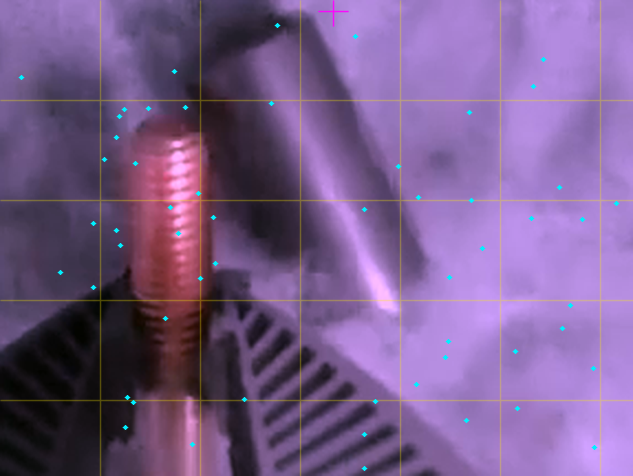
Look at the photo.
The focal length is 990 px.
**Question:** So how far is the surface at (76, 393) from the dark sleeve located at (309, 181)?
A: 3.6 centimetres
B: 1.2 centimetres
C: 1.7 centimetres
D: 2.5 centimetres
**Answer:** A

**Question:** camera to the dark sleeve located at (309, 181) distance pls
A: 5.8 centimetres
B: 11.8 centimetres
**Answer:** B

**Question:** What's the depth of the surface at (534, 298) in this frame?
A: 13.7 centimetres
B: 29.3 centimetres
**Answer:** A

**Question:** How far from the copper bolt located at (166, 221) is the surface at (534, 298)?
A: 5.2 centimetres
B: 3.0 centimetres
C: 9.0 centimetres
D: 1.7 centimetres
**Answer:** A

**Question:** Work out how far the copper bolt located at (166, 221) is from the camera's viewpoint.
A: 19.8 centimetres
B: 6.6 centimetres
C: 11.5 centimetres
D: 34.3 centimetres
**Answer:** C

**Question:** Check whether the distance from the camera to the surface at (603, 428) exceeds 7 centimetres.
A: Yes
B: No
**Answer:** A

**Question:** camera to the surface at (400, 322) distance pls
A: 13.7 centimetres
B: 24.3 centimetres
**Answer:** A

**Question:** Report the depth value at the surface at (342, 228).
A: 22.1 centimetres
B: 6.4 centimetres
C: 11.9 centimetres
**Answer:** C

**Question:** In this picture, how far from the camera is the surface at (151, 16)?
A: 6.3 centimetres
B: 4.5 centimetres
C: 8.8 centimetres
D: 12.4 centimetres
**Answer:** D

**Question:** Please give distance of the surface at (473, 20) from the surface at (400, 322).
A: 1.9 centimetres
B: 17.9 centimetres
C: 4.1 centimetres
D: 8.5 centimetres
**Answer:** C

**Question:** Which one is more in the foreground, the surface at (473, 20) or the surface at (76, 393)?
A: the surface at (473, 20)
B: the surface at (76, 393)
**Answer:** B

